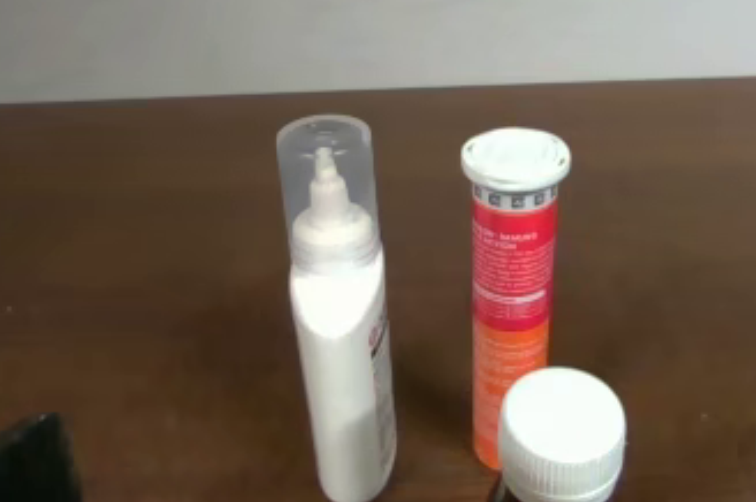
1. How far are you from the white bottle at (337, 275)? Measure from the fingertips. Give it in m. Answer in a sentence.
The Euclidean distance from the gripper fingertips to the white bottle at (337, 275) is 0.152 metres.
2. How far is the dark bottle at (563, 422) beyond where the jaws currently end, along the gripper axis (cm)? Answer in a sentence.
The forward offset of the dark bottle at (563, 422) from the gripper's fingertips along the tool axis is 6.2 centimetres.
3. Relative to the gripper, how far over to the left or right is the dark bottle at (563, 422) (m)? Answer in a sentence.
To line the gripper up with the dark bottle at (563, 422), it needs to move 0.029 metres right.
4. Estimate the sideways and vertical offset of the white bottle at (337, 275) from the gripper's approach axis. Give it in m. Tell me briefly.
Move 0.034 metres left and 0.061 metres down.
